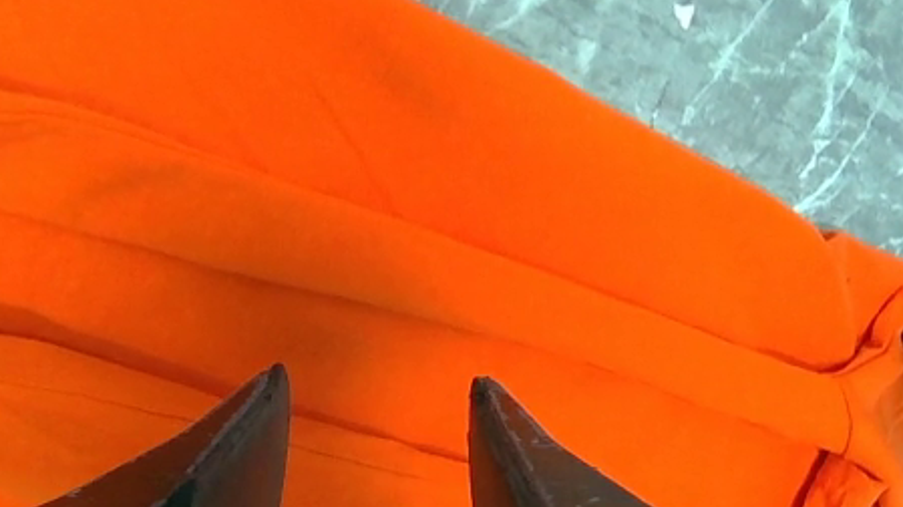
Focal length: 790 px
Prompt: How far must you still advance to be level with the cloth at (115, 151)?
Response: 72 mm.

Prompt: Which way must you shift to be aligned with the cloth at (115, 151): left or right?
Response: Left.

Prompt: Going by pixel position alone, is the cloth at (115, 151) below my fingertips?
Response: No.

